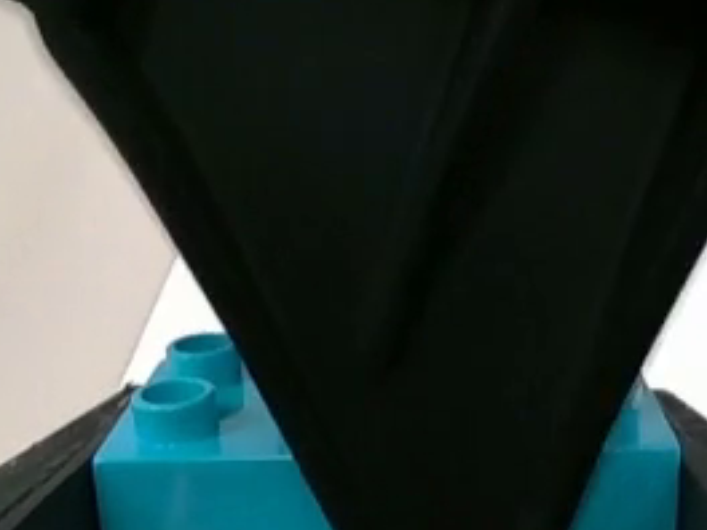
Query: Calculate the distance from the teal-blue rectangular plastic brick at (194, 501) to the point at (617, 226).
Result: The distance is about 5.5 cm.
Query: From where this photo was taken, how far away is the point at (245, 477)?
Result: It's 11.4 cm away.
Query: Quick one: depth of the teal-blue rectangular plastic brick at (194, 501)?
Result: 11.5 cm from the camera.
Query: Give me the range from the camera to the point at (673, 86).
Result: Roughly 8.8 cm.
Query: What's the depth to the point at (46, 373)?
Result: I'd say 62.2 cm.
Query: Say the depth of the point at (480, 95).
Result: About 8.5 cm.
